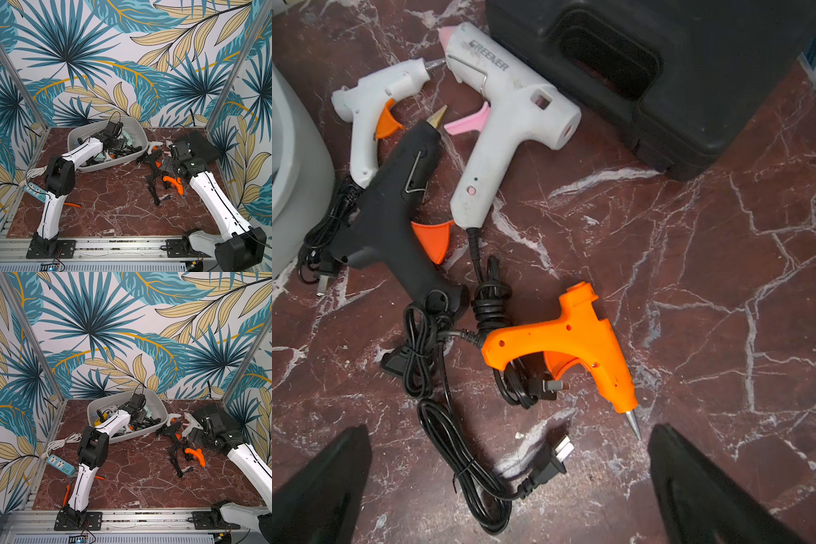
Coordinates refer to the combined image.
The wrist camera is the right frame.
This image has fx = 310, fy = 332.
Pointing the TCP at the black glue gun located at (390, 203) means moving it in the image up.
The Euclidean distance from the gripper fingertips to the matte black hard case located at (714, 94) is 10.2 in.
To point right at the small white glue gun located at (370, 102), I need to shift 5.5 in to the left and 3.5 in up.
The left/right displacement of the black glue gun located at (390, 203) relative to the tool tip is 4.3 in to the left.
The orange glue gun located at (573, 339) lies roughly 6.4 in from the fingertips.
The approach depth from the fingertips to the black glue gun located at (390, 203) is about 8.4 in.
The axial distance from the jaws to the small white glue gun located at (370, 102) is 11.1 in.
